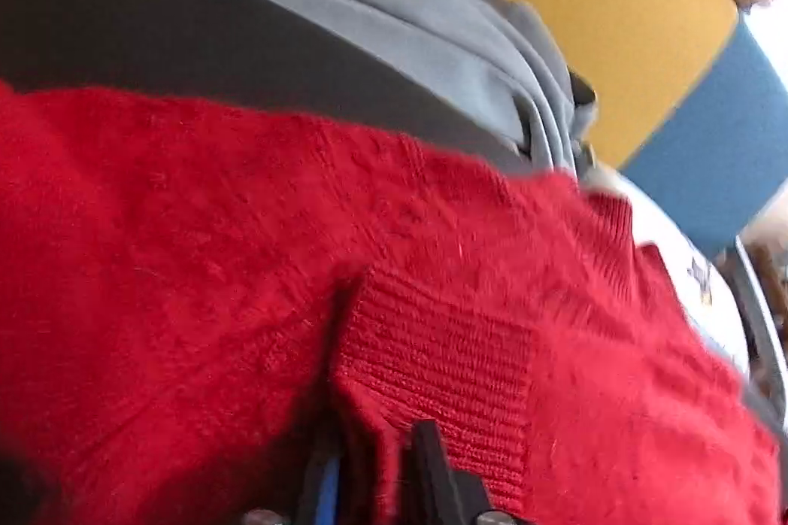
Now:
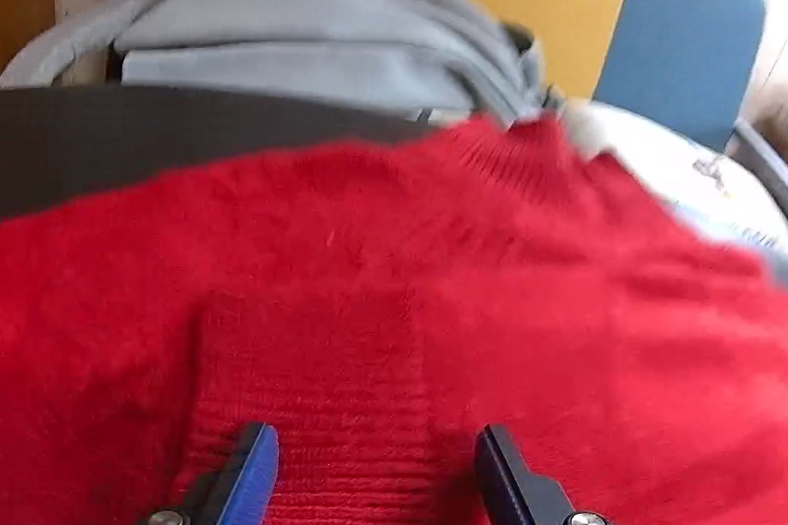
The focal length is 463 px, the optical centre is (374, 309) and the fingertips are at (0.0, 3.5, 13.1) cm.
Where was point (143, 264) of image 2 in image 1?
[281, 205]
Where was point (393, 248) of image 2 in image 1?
[504, 277]
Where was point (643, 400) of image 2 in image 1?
[652, 473]
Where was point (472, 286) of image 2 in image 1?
[568, 339]
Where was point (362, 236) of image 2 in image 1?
[481, 256]
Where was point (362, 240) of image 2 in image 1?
[481, 260]
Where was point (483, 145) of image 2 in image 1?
[571, 202]
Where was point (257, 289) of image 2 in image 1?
[402, 279]
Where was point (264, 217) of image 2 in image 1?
[399, 202]
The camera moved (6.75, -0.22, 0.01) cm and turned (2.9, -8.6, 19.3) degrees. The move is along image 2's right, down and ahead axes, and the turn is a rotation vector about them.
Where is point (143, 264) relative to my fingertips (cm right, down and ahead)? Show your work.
Match in image 1: (281, 205)
Lens distortion: too large to triangulate
Estimated depth ≈ 15.4 cm
Right of the camera ≈ -8.4 cm
Down from the camera ≈ -1.7 cm
Offset = (right, down, depth) - fingertips = (-8.4, -1.7, 15.4) - (0.0, 3.5, 13.1) = (-8.4, -5.2, 2.3) cm
Between the fingers? no
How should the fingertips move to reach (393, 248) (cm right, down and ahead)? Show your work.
Match in image 1: (504, 277)
Lens distortion: small
Without the rotation = (504, 277) rotated by (-2.9, 8.6, -19.3) degrees = (565, 244)
Disparity in x = 565 - 393 = 172 px
Pixels from centre = 565 - 374 = 191 px
Depth = (focal length × move right - pixels from centre × move ahead) / disparity = (463 × 6.75 - 191 × 0.01) / 172 = (3125.25 - 1.91) / 172 = 3123.34 / 172 = 18.2 cm
Right of the camera = (x - centre x) × depth / focal length = (393 - 374) × 18.2 / 463 = 0.7 cm
Down from the camera = (y - centre y) × depth / focal length = (248 - 309) × 18.2 / 463 = -2.4 cm
Offset = (right, down, depth) - fingertips = (0.7, -2.4, 18.2) - (0.0, 3.5, 13.1) = (0.7, -5.9, 5.1) cm
Between the fingers? no
